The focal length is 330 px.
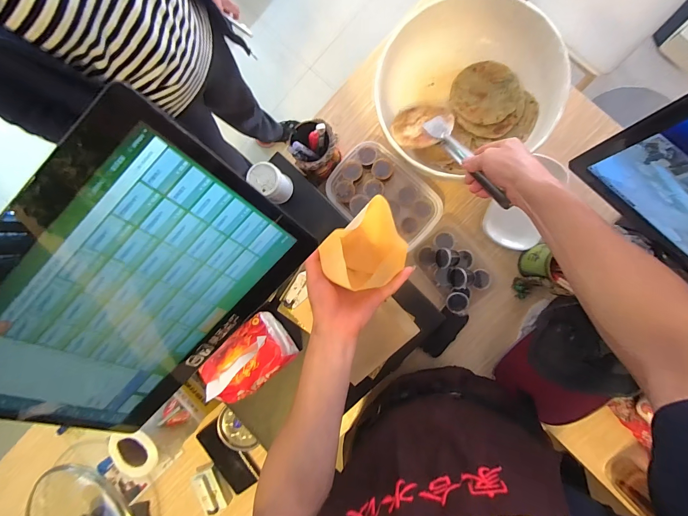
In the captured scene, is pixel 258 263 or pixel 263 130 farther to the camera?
pixel 263 130

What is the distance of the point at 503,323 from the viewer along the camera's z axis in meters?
0.64

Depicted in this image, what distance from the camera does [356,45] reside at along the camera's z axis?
1.39 m

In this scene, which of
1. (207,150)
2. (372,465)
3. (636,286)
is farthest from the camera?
(372,465)

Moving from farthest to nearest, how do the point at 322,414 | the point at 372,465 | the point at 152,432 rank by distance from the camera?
1. the point at 152,432
2. the point at 322,414
3. the point at 372,465

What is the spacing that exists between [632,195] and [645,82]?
110.3cm

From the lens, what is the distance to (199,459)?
717 mm

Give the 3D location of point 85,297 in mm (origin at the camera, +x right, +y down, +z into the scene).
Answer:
(-235, 36, 296)

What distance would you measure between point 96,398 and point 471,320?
1.929 ft

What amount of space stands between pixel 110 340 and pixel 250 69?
1268 mm

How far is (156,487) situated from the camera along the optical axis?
28.19 inches

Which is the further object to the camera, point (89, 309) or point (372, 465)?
point (372, 465)

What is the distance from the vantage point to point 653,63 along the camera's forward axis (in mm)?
1140

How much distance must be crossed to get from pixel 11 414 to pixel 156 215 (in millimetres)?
265

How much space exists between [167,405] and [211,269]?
434mm

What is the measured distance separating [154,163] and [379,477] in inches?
14.28

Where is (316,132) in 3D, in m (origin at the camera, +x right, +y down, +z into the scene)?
(-0.047, -0.214, 0.553)

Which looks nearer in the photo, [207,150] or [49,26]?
[207,150]

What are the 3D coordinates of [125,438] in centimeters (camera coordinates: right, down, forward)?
(-39.2, 32.5, 58.5)

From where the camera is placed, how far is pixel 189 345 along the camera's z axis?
0.37 metres

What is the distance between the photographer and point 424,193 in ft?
2.05

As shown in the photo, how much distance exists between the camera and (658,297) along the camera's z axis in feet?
0.98

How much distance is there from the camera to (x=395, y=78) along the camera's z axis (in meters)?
0.60
